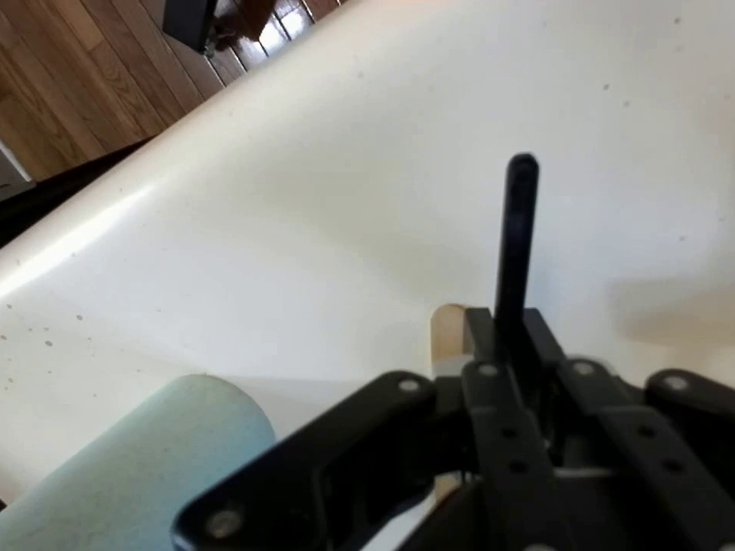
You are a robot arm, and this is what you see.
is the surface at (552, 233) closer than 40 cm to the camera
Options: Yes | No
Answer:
Yes
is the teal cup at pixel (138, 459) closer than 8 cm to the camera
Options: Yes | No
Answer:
No
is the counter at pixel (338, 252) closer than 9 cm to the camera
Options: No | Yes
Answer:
No
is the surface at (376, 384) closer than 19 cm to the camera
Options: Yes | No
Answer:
Yes
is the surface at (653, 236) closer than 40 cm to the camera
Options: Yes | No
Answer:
Yes
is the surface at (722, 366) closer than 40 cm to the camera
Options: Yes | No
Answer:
Yes
